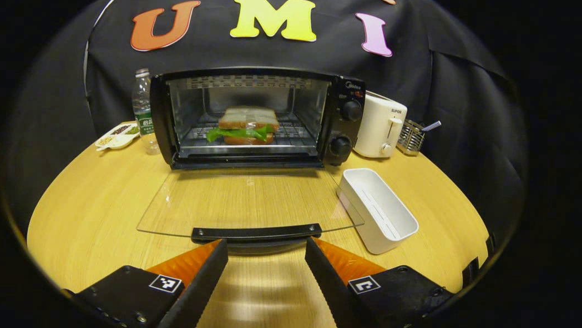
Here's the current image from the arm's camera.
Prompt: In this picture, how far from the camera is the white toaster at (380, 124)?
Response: 33.7 centimetres

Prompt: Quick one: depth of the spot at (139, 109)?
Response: 23.9 centimetres

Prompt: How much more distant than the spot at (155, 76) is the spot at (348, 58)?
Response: 40.5 centimetres

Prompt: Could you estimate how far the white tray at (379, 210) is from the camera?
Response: 24.7 centimetres

